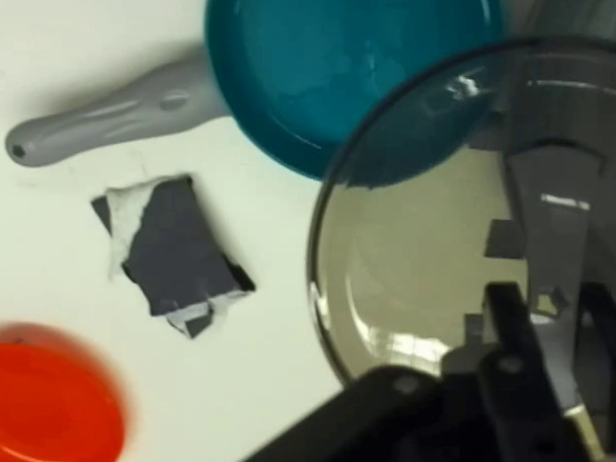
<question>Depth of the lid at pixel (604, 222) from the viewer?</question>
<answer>roughly 16.6 centimetres</answer>
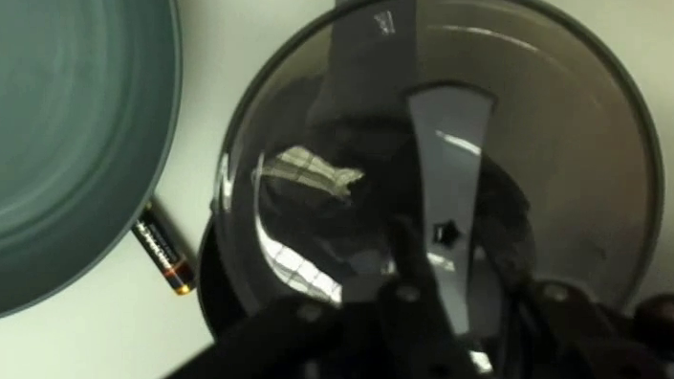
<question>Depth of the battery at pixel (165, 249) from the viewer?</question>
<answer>roughly 30.7 centimetres</answer>
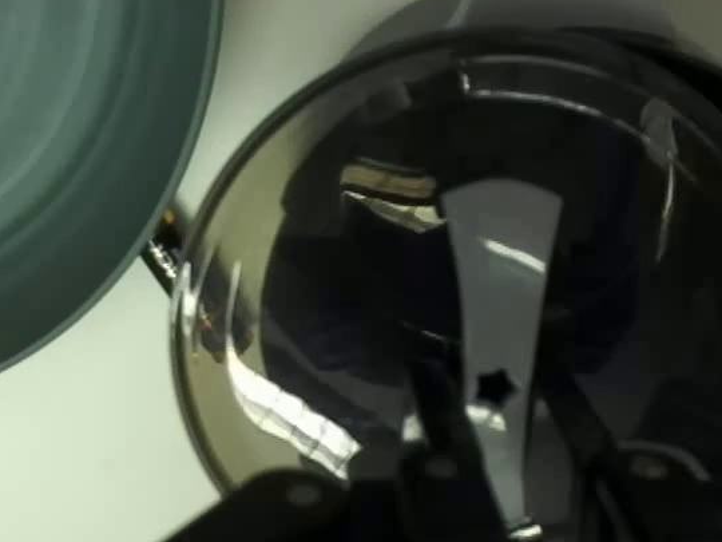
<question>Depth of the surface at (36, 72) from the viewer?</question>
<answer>roughly 24.7 centimetres</answer>
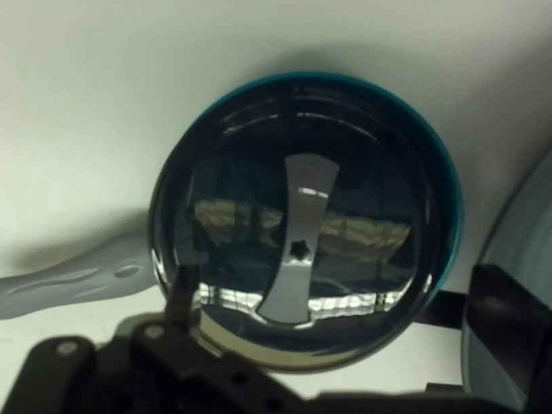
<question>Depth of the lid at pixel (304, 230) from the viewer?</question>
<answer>roughly 18.0 centimetres</answer>
